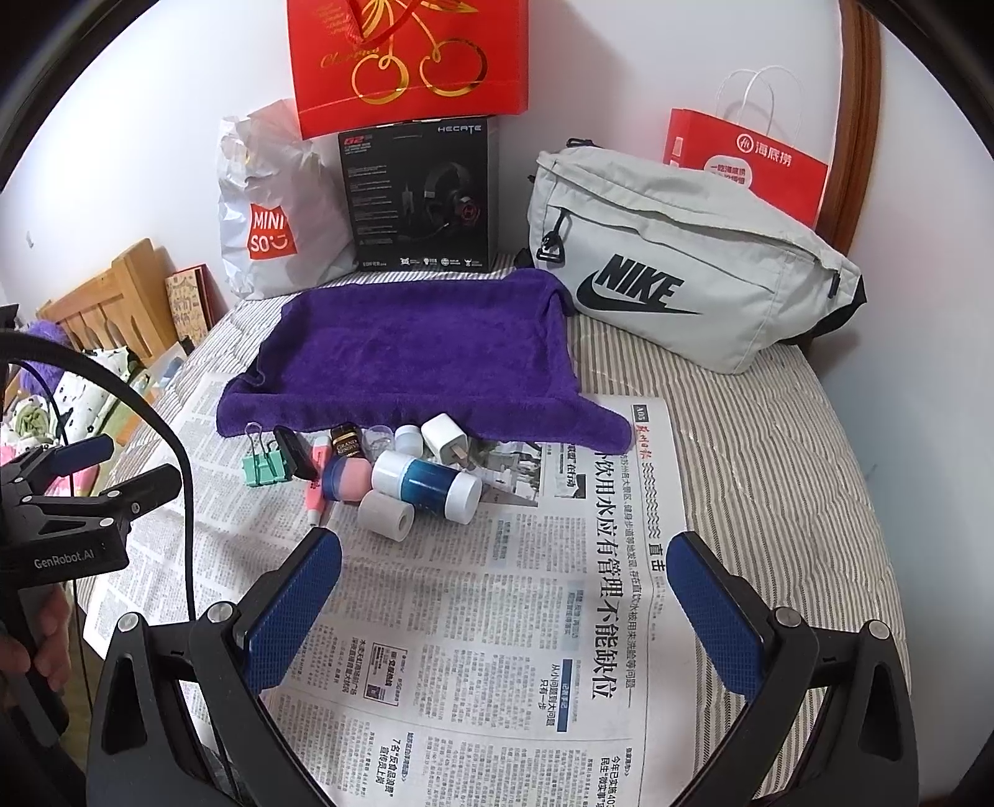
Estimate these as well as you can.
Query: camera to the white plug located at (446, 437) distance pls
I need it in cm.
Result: 29.3 cm
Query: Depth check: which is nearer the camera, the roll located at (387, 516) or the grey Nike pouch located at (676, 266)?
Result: the roll
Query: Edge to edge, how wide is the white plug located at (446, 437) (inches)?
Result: 1.2 in
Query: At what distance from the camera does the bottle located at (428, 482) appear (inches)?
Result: 10.0 in
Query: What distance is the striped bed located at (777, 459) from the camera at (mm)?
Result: 305 mm
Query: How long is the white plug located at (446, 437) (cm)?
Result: 4.5 cm
